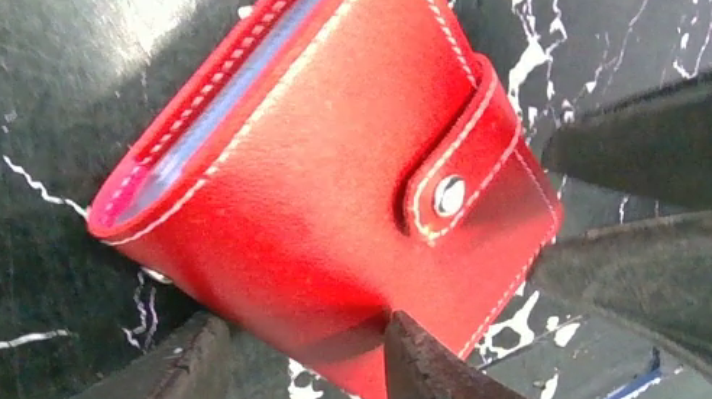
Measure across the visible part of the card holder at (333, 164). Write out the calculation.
Real size ≈ 7.3 cm
Edges: (238, 323), (471, 47)
Apparent size = √((471 - 238)² + (323 - 47)²) = 361 px
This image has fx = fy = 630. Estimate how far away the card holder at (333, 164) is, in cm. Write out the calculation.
Depth = focal length × real size / apparent size = 630 × 7.3 / 361 = 12.7 cm
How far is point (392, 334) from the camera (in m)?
0.125
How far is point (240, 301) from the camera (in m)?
0.125
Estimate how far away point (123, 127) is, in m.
0.118
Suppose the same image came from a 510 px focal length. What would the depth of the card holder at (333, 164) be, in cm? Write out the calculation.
Depth = focal length × real size / apparent size = 510 × 7.3 / 361 = 10.3 cm
